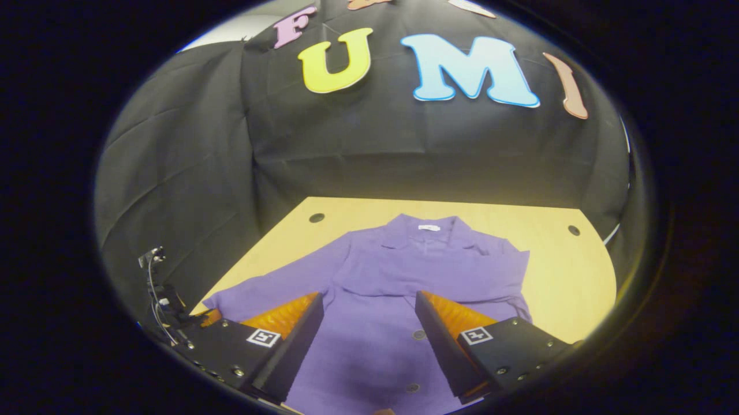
Which lies at a shorter distance from the camera: point (447, 228) or point (280, 140)?
Answer:
point (447, 228)
Which lies at a shorter distance from the camera: point (429, 271) or point (388, 177)?
Answer:
point (429, 271)
Which lies at a shorter distance from the camera: point (354, 186) or point (494, 129)?
Answer:
point (494, 129)
